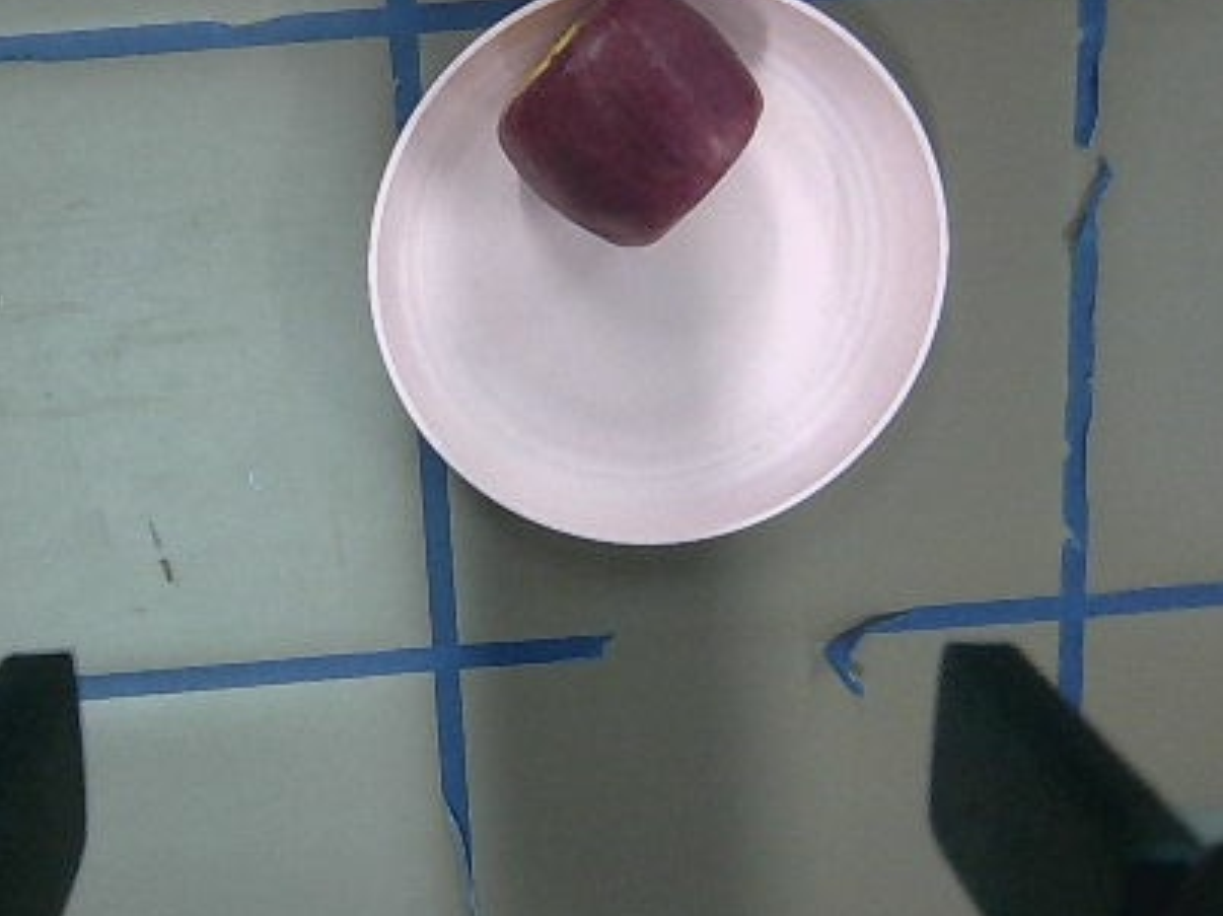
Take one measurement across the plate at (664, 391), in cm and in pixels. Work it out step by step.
True span ≈ 19.5 cm
Edges: (369, 257), (947, 257)
Apparent span = 947 - 369 = 578 px
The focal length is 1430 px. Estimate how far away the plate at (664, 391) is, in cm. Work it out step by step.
Distance from the camera = focal length * true span / apparent span = 1430 * 19.5 / 578 = 48.2 cm
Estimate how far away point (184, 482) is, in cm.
51.8
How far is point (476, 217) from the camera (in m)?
0.49
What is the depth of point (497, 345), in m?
0.50
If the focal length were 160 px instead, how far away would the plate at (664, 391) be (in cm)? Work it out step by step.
Distance from the camera = focal length * true span / apparent span = 160 * 19.5 / 578 = 5.4 cm
